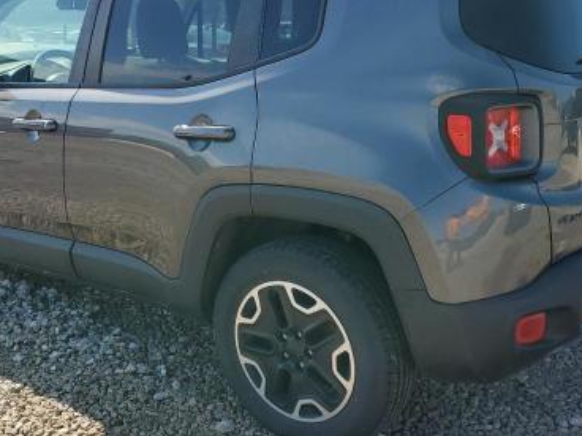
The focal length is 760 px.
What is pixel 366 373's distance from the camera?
270 cm

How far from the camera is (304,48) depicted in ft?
8.87

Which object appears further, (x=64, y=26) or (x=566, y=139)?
(x=64, y=26)

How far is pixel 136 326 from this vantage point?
4.00 m

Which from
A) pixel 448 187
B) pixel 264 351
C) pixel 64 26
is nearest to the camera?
pixel 448 187

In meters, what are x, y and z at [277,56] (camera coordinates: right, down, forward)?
(-0.05, -0.59, 2.76)

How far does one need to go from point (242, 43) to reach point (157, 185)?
0.67 metres

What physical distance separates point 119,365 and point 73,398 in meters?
0.33

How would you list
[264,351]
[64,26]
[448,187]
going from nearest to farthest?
[448,187]
[264,351]
[64,26]

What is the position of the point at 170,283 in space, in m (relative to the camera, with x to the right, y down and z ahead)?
(-0.51, 0.27, 3.14)

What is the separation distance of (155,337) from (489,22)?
2.29 metres

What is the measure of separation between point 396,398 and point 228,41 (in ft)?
4.81

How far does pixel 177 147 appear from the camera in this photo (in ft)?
9.66

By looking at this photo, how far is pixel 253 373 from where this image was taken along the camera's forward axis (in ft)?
9.93

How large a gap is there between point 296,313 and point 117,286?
972 mm

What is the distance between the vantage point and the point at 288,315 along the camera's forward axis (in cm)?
286

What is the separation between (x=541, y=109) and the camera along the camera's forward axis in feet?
8.13

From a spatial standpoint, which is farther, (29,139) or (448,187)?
(29,139)

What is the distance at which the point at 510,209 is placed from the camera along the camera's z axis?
2.39 meters

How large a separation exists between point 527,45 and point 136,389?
7.13 feet

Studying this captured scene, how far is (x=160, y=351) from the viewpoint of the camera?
374cm

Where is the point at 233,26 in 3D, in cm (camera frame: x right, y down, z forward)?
(-22, -73, 290)

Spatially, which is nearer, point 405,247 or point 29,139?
point 405,247
